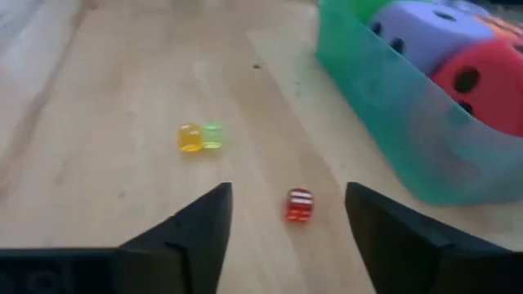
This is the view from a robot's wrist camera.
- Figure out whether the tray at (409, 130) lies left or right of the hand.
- Right.
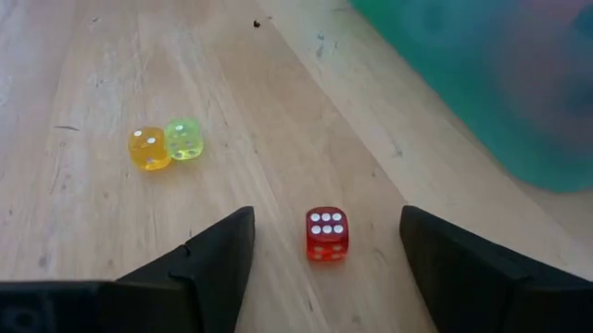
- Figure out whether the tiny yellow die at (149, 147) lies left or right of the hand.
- Left.
